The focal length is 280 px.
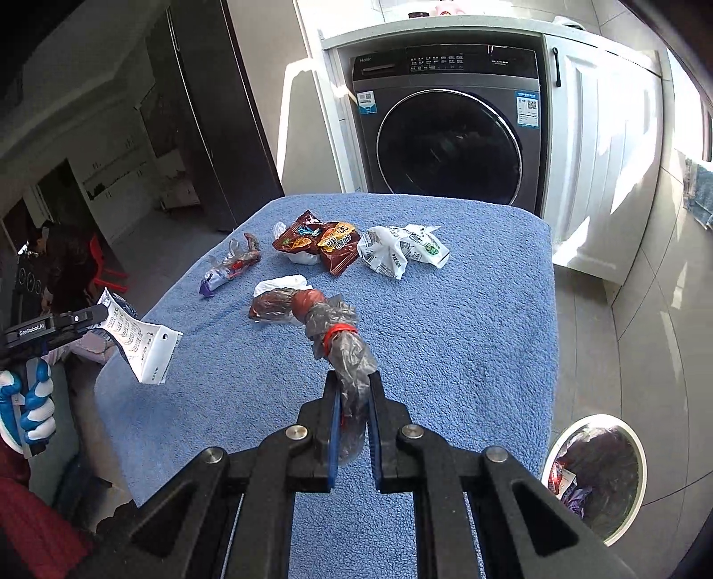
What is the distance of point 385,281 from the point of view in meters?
0.327

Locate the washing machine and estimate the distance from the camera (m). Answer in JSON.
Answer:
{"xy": [450, 138], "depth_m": 0.659}

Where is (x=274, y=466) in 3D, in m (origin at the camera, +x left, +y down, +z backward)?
(0.021, 0.042, -0.063)

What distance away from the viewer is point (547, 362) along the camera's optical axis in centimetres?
20.8

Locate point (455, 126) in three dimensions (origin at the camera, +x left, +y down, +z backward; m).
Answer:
(-0.299, -0.531, -0.622)

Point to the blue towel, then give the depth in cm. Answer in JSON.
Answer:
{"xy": [468, 338], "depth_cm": 24.6}

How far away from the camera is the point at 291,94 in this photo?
2.383 ft

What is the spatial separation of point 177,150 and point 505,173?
10.249 ft

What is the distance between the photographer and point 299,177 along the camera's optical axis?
100.9 cm

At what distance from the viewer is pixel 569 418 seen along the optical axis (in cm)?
53.0

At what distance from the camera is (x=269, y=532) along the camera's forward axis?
0.042m

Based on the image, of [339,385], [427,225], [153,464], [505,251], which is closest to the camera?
[339,385]

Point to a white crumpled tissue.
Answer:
[280,285]

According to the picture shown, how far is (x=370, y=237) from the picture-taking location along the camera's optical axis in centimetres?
33.2

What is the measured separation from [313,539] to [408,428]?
5.99 inches

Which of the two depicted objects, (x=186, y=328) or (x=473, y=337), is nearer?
(x=473, y=337)

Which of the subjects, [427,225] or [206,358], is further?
[427,225]

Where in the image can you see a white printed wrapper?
[401, 249]

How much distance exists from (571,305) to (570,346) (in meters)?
0.202

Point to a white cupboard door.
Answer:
(597, 147)

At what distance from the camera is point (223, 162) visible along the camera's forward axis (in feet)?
4.050

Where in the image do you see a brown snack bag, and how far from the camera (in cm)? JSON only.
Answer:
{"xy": [322, 240], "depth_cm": 34.9}

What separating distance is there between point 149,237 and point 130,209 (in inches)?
65.91
